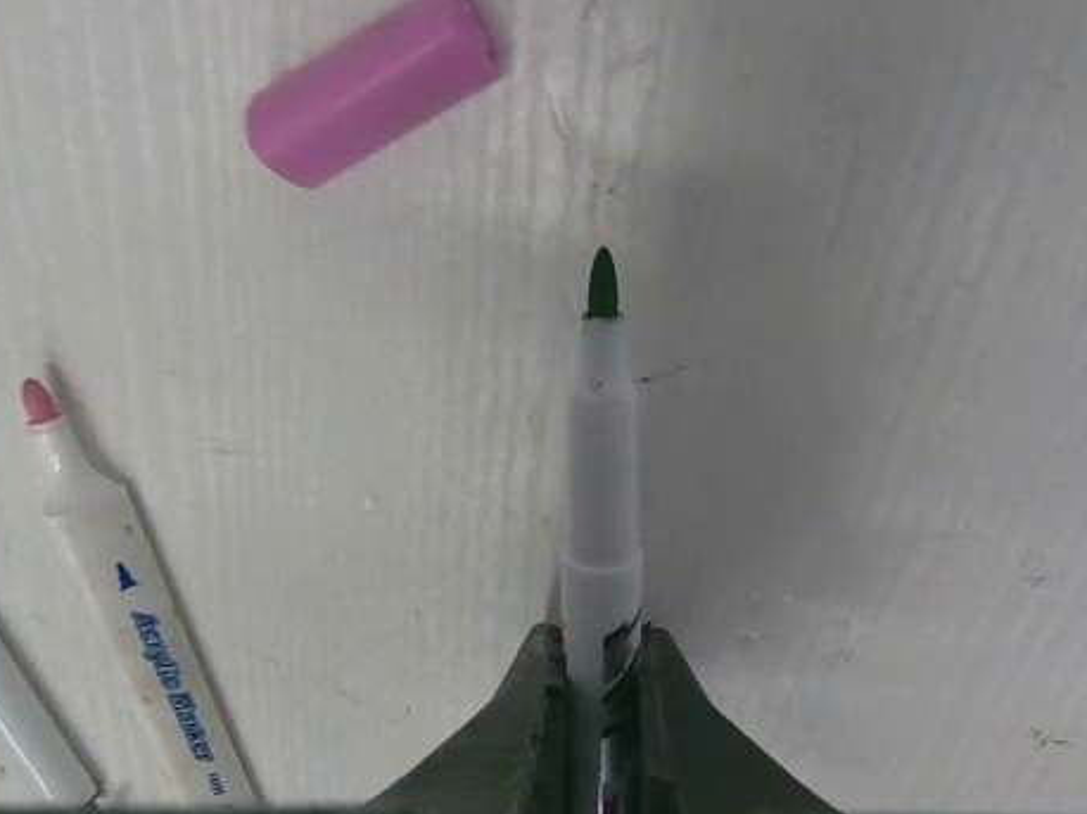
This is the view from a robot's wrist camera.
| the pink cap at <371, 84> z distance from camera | 11 cm |
